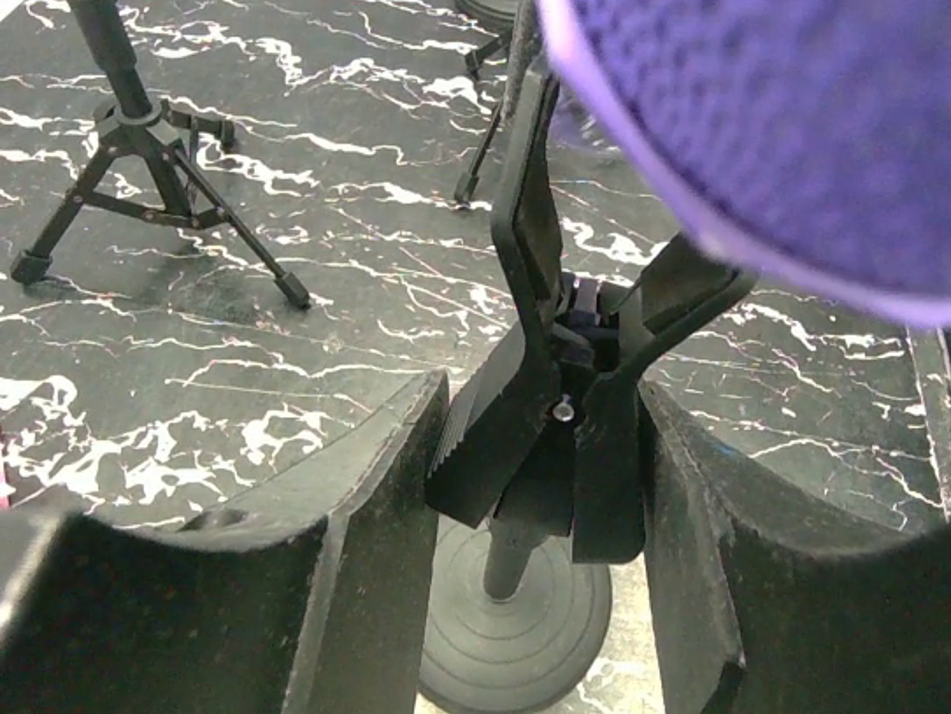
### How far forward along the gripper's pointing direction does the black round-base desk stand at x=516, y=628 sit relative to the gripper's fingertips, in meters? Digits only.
0.005

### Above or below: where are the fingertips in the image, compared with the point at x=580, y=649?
above

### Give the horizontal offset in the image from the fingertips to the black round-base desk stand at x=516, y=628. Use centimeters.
left 1.3

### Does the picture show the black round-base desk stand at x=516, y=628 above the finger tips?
no

